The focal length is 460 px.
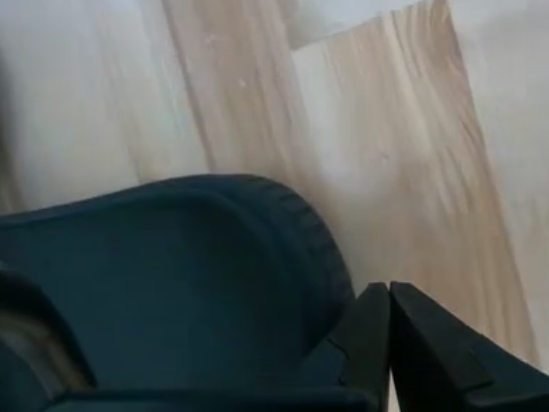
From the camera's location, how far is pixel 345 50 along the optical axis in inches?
4.82

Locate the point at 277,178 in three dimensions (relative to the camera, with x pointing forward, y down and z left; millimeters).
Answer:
(133, -8, -1)

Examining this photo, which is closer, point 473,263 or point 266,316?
point 473,263

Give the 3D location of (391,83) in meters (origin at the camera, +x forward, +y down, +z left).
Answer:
(0.117, -0.032, -0.031)

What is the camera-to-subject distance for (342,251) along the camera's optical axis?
12.6 cm

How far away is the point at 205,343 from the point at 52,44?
0.362 ft

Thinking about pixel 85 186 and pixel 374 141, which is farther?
pixel 85 186

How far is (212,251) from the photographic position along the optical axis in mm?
139

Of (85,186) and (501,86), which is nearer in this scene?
(501,86)

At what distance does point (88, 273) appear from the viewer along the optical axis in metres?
0.162

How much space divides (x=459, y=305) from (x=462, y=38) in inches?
2.67

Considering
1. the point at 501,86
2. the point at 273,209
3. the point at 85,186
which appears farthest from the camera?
the point at 85,186

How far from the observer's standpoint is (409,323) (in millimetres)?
78

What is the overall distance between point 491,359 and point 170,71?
0.122m

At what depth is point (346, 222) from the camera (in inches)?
4.92

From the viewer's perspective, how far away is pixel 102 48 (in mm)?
157

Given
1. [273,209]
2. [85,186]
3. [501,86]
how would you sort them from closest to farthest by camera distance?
[501,86] → [273,209] → [85,186]

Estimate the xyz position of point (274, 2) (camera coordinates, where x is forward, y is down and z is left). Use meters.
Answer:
(0.130, -0.057, -0.001)

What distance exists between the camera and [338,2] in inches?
4.82

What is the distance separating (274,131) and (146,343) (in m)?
0.082

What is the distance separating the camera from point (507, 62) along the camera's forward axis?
105mm

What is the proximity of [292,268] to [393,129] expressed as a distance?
47mm
